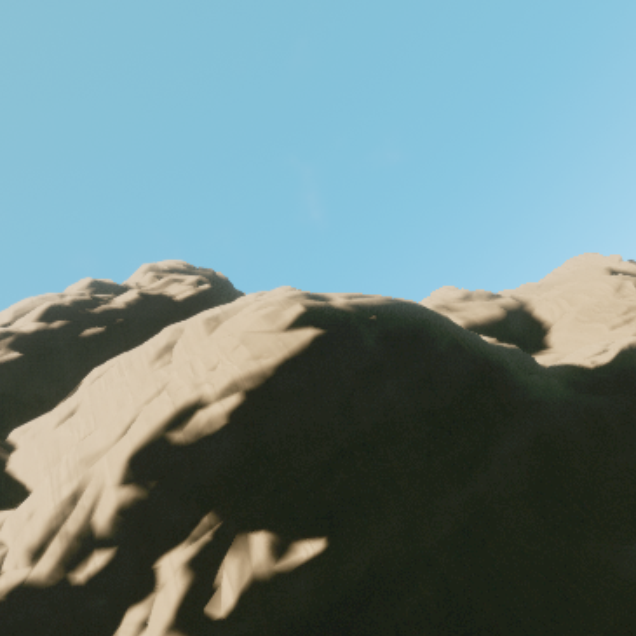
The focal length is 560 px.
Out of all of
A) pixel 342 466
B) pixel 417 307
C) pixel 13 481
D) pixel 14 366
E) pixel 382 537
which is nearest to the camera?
pixel 382 537

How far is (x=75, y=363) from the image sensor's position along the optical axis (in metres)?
53.9

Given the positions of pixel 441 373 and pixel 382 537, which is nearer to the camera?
pixel 382 537

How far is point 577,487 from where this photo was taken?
36630 mm

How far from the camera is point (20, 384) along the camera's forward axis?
1996 inches

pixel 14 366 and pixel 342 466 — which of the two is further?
pixel 14 366

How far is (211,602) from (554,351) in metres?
52.7

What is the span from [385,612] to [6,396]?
1448 inches

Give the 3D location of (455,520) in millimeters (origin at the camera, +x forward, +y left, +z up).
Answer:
(32951, -8510, -12302)

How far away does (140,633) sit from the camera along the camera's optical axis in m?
27.2

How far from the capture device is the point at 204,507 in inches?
1181

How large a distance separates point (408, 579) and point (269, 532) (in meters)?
7.37

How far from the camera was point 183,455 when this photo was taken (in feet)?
103

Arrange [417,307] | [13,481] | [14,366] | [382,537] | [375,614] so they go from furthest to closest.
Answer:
[14,366], [417,307], [13,481], [382,537], [375,614]

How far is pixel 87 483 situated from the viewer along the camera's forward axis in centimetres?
3198

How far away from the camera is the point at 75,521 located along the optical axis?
30.9 metres

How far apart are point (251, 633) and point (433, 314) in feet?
84.7

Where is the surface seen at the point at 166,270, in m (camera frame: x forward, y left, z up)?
(71.18, 17.45, 5.63)

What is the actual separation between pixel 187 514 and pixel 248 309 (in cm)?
1507

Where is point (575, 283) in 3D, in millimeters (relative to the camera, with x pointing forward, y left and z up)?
(73419, -36439, 4857)

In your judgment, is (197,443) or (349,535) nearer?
(349,535)

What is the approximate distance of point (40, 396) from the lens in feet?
169

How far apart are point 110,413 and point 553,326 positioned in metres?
55.7
